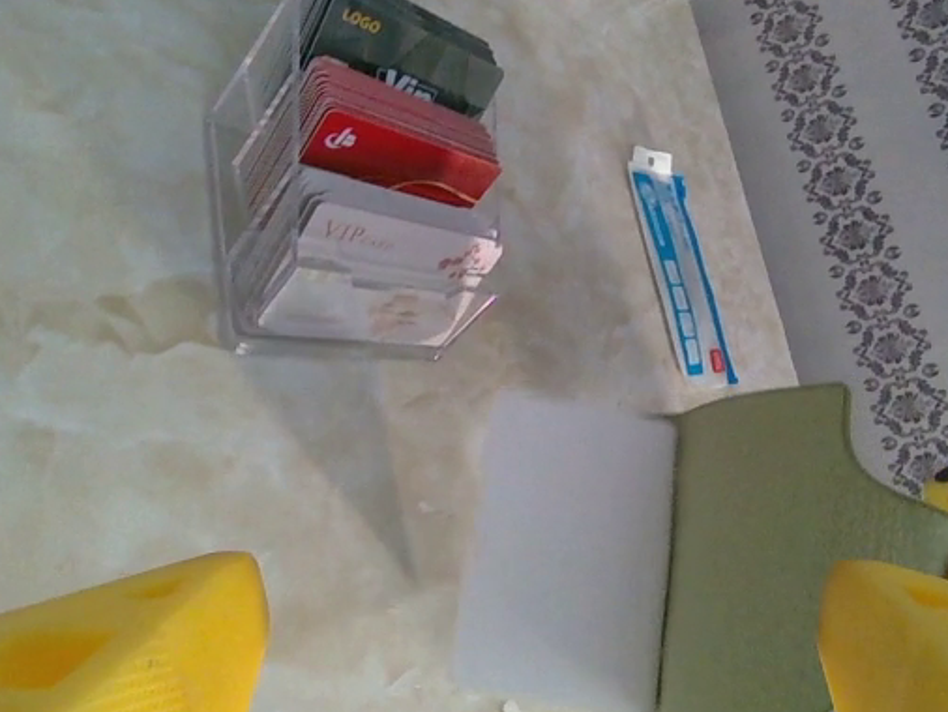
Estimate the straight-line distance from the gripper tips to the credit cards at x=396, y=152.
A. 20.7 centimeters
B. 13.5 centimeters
A

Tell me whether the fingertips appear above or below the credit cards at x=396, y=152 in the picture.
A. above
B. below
B

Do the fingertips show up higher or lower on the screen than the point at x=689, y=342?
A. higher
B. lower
B

